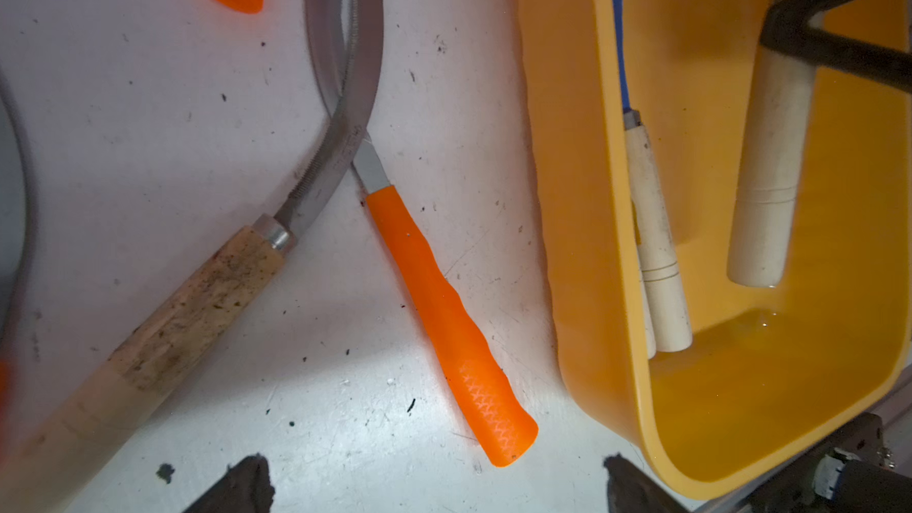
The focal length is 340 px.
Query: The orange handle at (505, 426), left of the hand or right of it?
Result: right
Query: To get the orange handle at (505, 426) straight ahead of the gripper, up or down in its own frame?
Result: down
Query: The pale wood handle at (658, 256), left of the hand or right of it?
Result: right
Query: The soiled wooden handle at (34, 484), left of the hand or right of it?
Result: left
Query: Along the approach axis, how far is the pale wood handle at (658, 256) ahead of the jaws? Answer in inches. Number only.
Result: 4.7
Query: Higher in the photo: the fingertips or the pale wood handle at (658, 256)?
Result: the pale wood handle at (658, 256)
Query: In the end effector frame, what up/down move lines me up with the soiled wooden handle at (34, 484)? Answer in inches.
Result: 0.6 down
